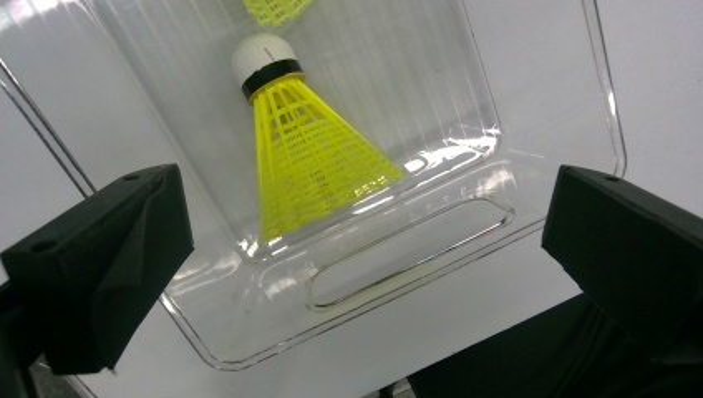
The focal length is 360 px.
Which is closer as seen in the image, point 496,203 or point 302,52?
point 302,52

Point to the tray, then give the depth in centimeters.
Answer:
[402,93], 17.9 centimeters

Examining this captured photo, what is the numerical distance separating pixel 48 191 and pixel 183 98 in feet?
0.257

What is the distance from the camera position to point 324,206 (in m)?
0.141

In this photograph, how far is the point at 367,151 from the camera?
147mm

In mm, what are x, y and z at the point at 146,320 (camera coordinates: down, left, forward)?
(66, 112, 195)

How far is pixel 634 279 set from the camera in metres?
0.069

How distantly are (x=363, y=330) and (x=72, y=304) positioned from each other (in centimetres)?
18.2

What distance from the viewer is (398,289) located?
0.698 ft

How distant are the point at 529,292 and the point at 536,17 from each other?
0.159 meters

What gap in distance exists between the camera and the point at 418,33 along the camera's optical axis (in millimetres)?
172

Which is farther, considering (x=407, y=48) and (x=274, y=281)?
(x=274, y=281)

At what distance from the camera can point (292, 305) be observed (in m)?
0.206

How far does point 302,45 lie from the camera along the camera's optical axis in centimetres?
16.6

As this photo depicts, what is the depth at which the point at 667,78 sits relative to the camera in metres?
0.197

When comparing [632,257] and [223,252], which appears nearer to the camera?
[632,257]

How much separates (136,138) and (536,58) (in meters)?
0.201

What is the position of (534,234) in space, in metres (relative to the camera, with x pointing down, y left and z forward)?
(0.021, -0.110, 0.215)
